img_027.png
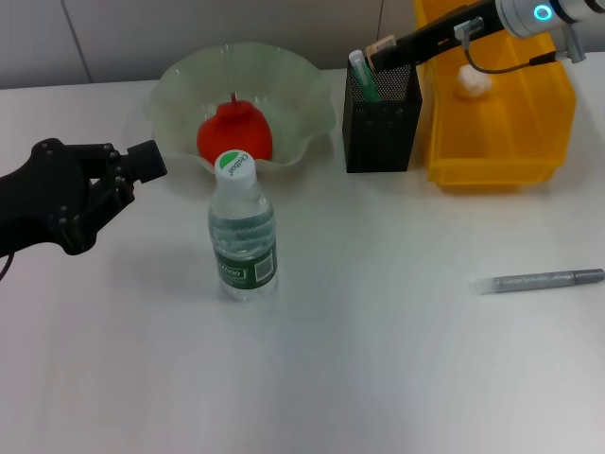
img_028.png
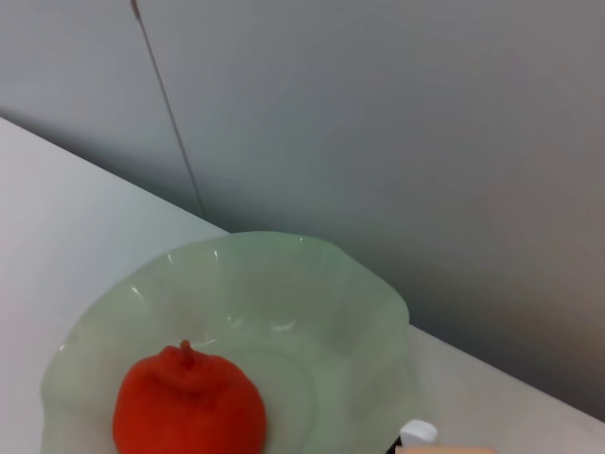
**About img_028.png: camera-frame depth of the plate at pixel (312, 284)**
approx. 390 millimeters

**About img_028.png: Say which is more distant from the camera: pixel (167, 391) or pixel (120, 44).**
pixel (120, 44)

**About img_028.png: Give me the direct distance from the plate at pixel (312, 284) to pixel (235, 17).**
approx. 183 millimeters

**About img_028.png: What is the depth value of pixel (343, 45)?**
approx. 335 millimeters

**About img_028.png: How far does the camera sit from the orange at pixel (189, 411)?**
approx. 306 millimeters

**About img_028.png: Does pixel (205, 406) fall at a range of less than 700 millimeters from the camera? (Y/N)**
Y

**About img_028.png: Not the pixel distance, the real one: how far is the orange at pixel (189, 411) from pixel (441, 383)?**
approx. 159 millimeters

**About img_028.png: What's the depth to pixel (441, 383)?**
approx. 366 millimeters

